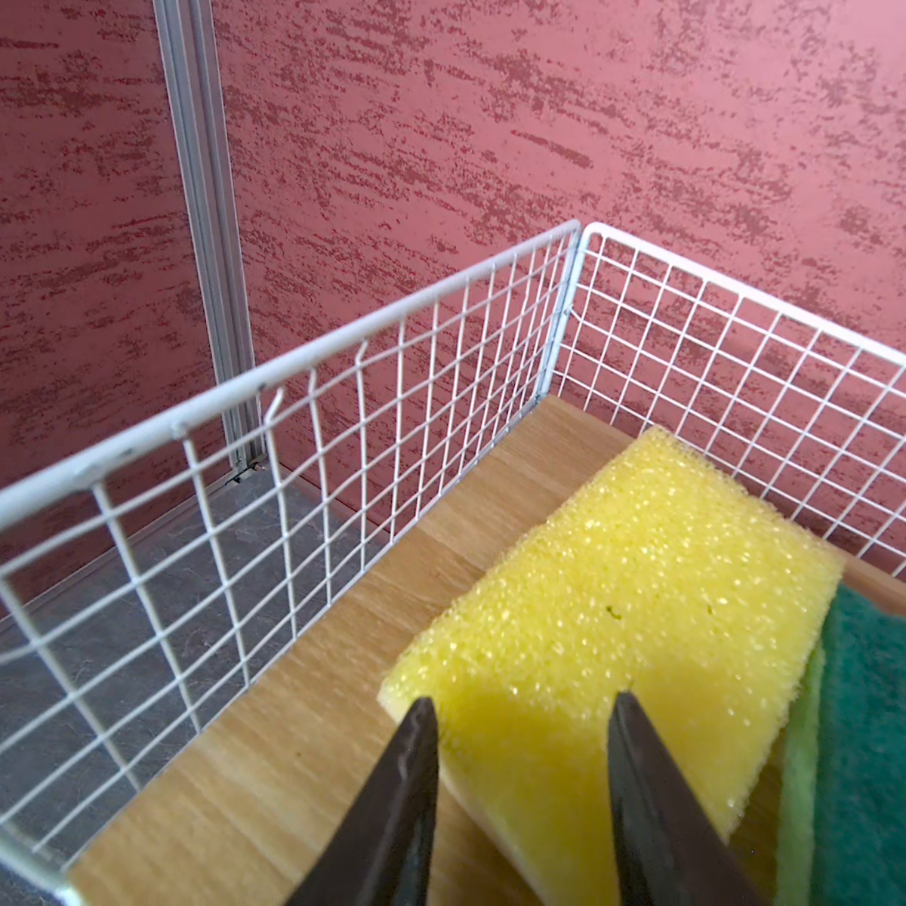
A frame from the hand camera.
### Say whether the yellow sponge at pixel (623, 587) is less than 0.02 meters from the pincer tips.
No.

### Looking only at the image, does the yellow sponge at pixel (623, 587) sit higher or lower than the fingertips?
Higher.

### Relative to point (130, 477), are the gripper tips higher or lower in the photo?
Lower.

